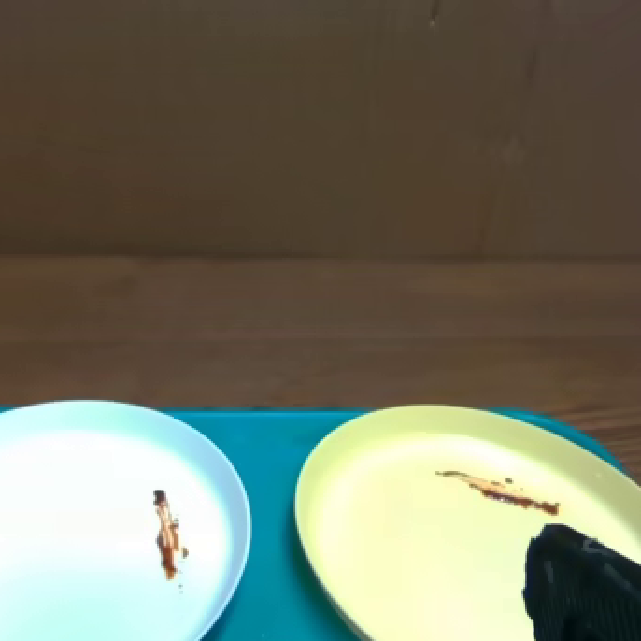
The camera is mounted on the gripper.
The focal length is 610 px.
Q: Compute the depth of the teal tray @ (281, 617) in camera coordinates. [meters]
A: It's 0.263 metres away.
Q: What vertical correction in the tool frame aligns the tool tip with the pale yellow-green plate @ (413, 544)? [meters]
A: Move the gripper 0.152 metres down.
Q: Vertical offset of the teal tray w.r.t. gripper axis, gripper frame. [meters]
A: A correction of 0.153 metres down.
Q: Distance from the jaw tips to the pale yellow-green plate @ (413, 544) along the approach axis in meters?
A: About 0.154 metres, forward only.
